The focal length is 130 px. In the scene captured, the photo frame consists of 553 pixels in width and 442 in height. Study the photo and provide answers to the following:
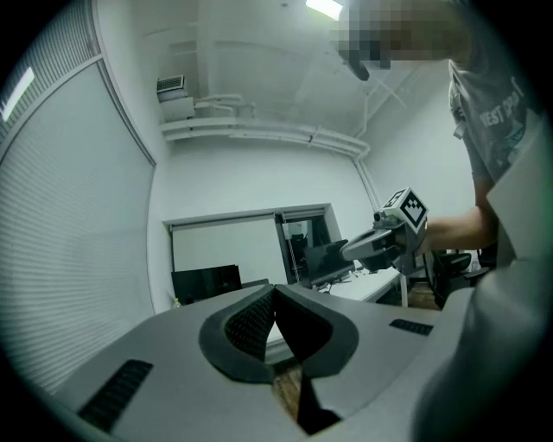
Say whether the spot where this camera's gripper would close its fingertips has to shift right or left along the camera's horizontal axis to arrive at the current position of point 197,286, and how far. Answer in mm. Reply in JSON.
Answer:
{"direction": "left", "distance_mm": 678}

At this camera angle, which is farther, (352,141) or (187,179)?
(352,141)

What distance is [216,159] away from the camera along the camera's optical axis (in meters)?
1.58

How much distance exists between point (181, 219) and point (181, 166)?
2.471 ft

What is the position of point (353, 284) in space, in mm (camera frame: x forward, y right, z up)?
(1100, 784, -627)

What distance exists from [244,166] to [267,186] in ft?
1.42

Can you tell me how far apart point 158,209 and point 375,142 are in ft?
12.17

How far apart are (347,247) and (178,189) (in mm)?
1757

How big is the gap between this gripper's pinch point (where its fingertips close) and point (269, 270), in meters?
1.46

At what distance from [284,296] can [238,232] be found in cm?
148.1

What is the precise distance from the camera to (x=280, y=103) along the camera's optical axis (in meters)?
1.62

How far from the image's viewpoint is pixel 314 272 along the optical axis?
118.4 cm

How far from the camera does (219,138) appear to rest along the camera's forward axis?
67.31 inches

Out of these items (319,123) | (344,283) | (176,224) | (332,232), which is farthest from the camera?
(319,123)

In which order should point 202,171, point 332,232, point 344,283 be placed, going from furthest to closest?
1. point 332,232
2. point 202,171
3. point 344,283

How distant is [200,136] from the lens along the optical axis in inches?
64.59

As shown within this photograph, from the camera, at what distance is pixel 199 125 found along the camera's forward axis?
119.1 cm

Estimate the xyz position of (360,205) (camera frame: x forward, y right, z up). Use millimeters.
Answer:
(2016, 1495, 270)

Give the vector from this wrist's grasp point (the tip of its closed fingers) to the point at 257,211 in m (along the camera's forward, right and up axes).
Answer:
(1.442, -0.211, 0.178)

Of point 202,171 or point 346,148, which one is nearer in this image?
point 202,171

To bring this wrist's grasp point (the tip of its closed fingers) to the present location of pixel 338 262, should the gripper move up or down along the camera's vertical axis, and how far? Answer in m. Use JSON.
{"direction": "down", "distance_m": 0.384}

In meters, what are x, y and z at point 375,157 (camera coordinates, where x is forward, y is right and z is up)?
(2.095, 2.040, 1.298)

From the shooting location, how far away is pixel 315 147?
2.19 m

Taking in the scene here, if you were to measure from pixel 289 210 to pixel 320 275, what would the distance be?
920 millimetres

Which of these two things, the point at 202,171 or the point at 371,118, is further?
the point at 371,118

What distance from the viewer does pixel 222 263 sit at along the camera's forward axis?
1359 mm

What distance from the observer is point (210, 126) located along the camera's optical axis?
1379 mm
